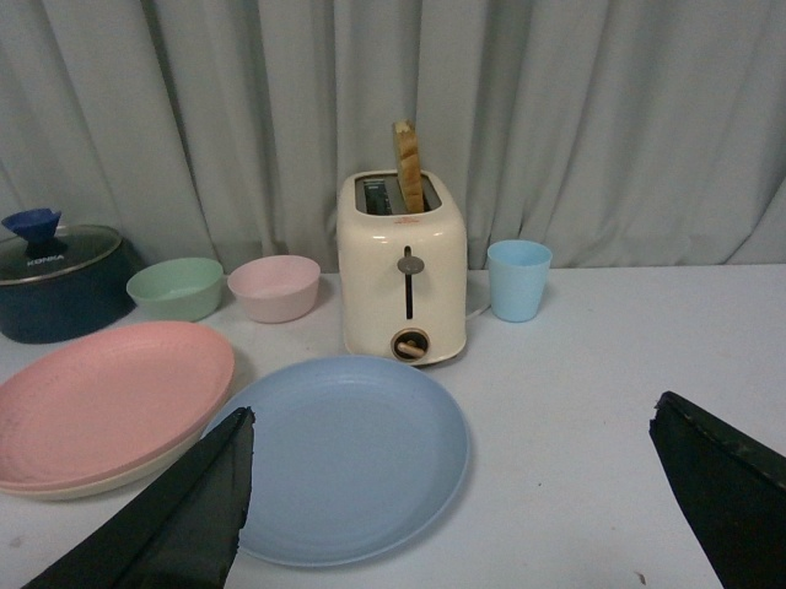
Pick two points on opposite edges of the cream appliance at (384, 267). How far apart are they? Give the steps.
Real span: about 12.4 cm
Opposite edges: (339, 267), (466, 267)
Span in pixels = 466 - 339 = 127 px
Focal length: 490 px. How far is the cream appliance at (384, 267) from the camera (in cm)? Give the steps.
Depth = focal length * real span / span in pixels = 490 * 12.4 / 127 = 47.8 cm
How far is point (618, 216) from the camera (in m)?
0.66
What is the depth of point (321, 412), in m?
0.46
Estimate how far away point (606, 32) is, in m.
0.53
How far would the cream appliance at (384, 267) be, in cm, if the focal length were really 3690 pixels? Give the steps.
Depth = focal length * real span / span in pixels = 3690 * 12.4 / 127 = 360.3 cm
